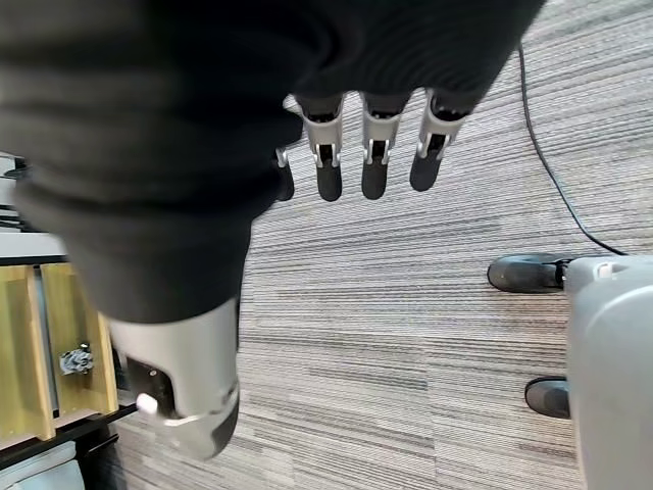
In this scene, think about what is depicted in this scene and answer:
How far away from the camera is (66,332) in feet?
3.28

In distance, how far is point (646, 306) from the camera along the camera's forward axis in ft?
0.54

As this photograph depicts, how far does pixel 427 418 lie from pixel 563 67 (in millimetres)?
617

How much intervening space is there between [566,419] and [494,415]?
0.10 meters

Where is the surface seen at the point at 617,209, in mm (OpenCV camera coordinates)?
(438, -74, 453)

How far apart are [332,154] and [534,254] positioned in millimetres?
486

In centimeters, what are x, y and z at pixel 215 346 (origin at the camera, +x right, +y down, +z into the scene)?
(-1.8, 1.7, 6.3)

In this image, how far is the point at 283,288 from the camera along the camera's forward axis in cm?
74.0

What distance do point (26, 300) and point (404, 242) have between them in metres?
0.98

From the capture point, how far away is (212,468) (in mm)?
881

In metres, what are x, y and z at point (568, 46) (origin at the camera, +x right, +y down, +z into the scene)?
(0.384, -0.319, 0.469)

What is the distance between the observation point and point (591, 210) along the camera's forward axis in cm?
46.8

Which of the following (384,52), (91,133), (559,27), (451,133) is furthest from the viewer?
(559,27)

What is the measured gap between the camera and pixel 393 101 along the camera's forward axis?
11.5cm

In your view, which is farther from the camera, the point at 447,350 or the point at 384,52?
the point at 447,350

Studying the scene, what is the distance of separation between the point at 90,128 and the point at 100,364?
1.20 m

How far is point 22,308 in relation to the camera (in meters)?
0.86

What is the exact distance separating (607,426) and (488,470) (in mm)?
493

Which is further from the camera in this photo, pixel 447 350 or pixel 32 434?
pixel 32 434

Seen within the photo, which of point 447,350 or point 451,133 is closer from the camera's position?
point 451,133

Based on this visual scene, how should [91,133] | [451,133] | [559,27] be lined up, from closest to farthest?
1. [91,133]
2. [451,133]
3. [559,27]

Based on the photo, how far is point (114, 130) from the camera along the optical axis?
0.115 ft

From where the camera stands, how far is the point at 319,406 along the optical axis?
2.334 ft
